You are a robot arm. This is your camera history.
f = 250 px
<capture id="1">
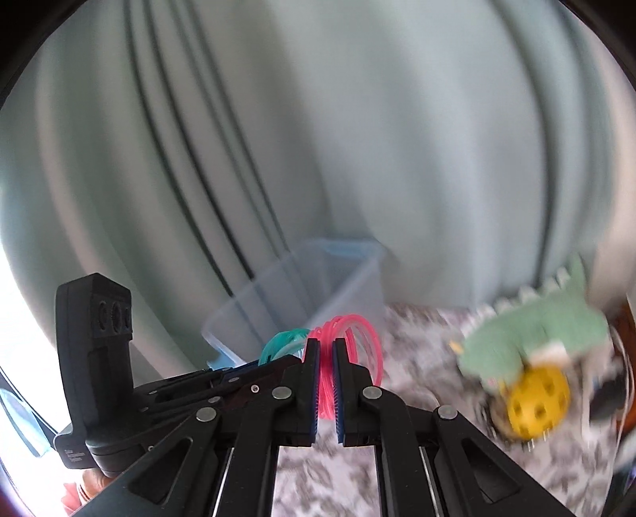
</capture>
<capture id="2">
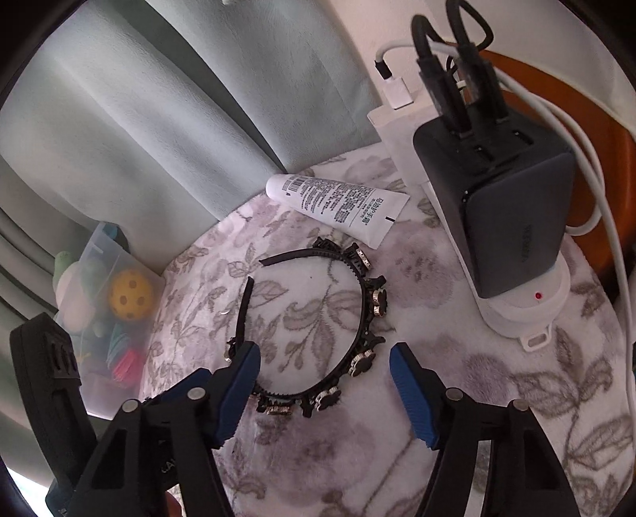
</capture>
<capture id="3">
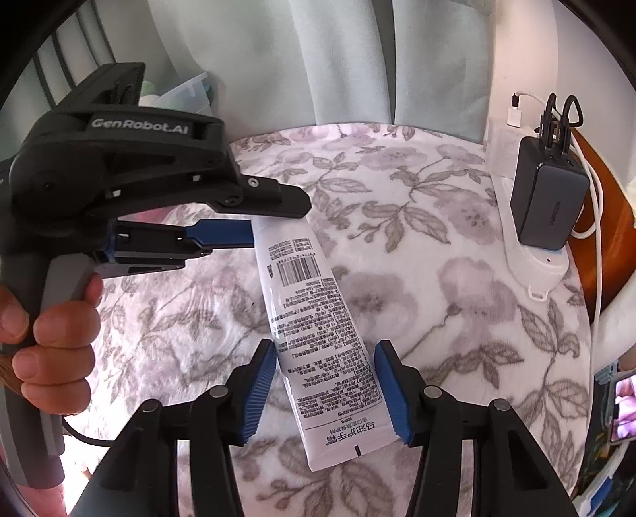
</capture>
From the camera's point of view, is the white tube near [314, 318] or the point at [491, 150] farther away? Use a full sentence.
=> Between the point at [491, 150] and the white tube near [314, 318], the one lying at greater depth is the point at [491, 150].
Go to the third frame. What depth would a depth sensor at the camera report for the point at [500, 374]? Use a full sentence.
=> In camera coordinates, the point at [500, 374] has a depth of 10.6 cm.
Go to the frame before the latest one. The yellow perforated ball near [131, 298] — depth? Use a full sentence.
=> The yellow perforated ball near [131, 298] is at a depth of 29.7 cm.
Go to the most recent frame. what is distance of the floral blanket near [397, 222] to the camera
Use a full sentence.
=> The depth at the floral blanket near [397, 222] is 18.7 cm.
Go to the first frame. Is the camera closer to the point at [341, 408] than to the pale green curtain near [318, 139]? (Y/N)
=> Y
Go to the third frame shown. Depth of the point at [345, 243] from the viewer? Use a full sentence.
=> Seen from the camera, the point at [345, 243] lies at a depth of 18.9 cm.
